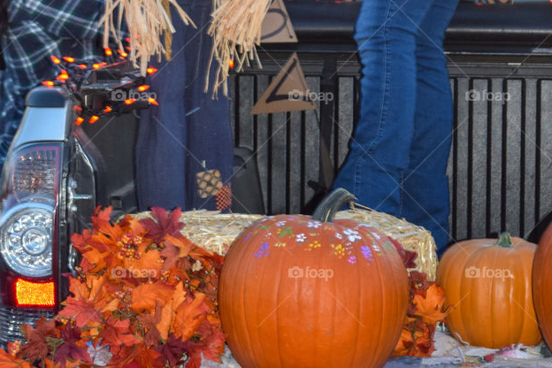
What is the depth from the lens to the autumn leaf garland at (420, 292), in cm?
290.8
